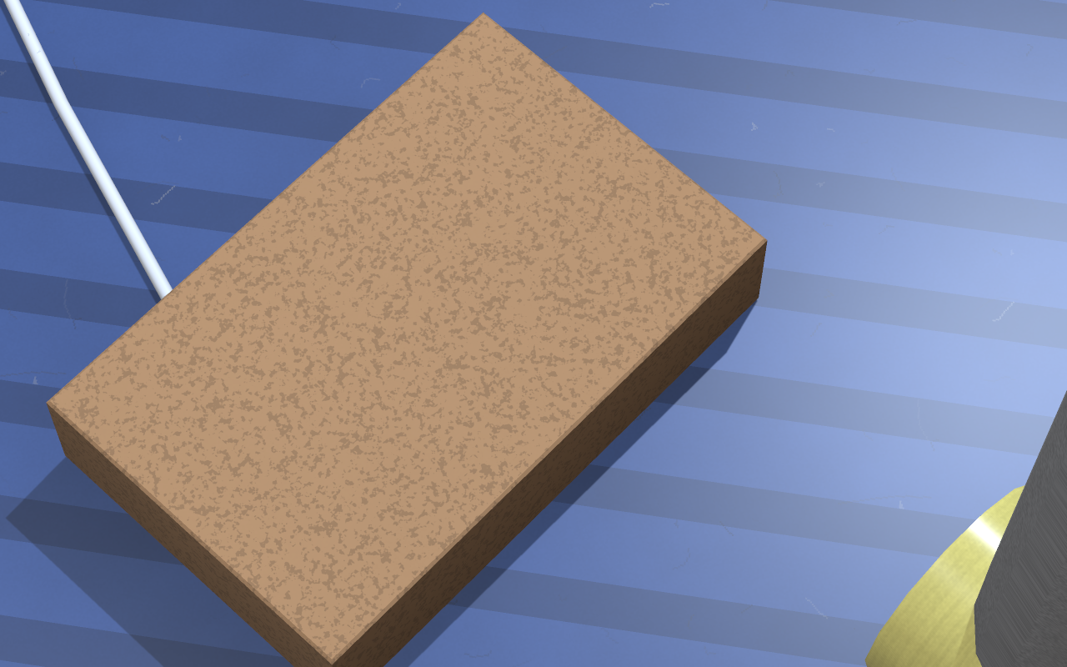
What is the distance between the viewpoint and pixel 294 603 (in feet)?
2.319

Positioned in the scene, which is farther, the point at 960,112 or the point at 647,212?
the point at 960,112

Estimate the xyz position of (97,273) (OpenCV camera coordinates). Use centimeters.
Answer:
(-11.9, -1.6, 78.7)

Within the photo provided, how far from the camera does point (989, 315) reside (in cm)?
78.1

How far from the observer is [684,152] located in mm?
803

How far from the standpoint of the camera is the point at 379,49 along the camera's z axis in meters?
0.818

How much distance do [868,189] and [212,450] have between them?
0.657 feet

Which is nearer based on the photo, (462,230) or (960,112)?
(462,230)

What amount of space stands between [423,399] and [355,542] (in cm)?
4.2

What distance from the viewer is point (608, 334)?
0.740 metres

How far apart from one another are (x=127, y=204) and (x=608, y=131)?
0.137 metres

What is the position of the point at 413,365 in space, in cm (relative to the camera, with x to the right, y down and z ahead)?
(-3.1, 0.8, 73.6)

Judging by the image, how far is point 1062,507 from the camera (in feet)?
1.694

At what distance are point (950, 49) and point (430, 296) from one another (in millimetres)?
178

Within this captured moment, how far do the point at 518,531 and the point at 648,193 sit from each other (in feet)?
0.312

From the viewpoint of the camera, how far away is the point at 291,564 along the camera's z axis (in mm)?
711

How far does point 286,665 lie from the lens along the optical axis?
2.416ft

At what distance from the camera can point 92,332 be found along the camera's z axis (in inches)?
30.66

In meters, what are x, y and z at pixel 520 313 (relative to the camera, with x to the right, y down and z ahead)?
(-0.003, -0.005, 0.742)

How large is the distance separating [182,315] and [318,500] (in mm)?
63
